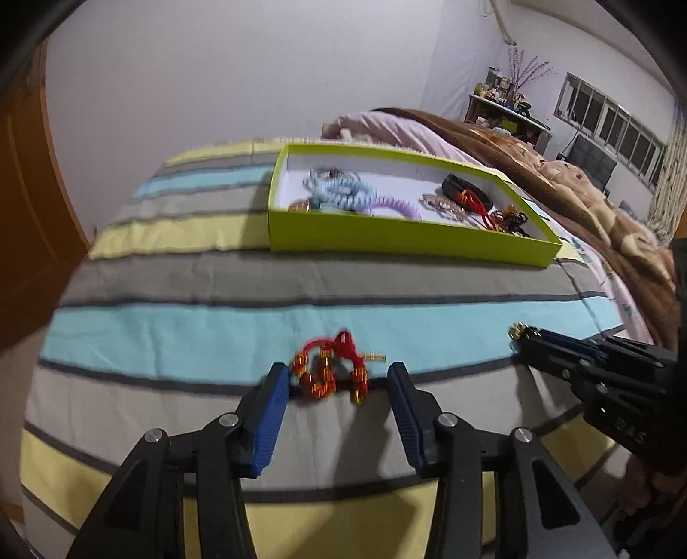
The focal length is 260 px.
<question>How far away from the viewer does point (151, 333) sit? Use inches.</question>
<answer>4.9</answer>
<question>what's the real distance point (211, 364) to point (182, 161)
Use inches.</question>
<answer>12.7</answer>
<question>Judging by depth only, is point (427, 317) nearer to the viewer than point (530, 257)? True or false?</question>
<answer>true</answer>
